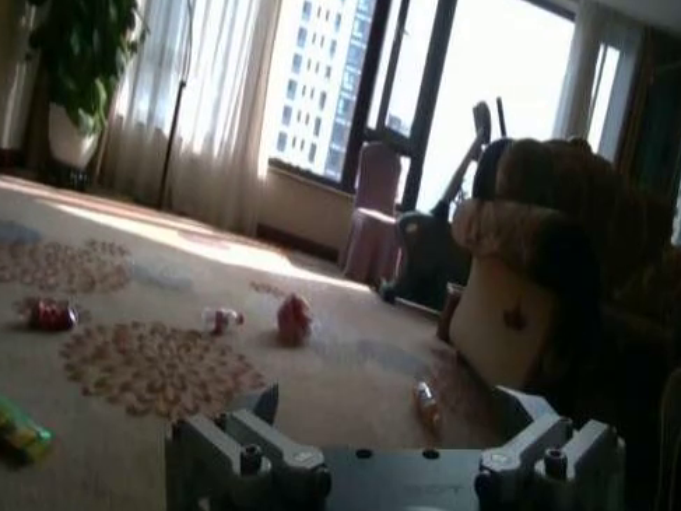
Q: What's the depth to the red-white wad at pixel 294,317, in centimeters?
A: 187.7 centimeters from the camera.
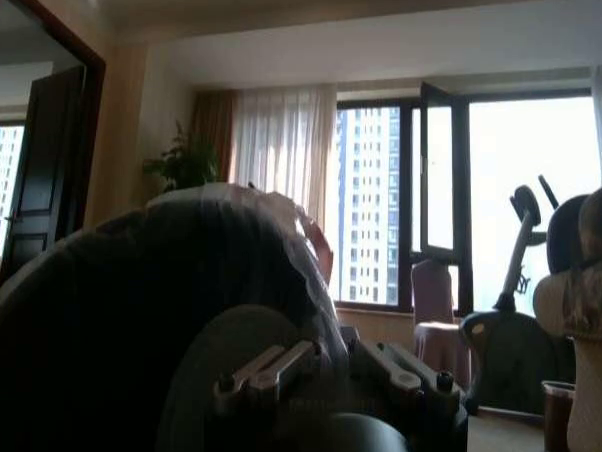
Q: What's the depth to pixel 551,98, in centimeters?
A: 336.3 centimeters from the camera.
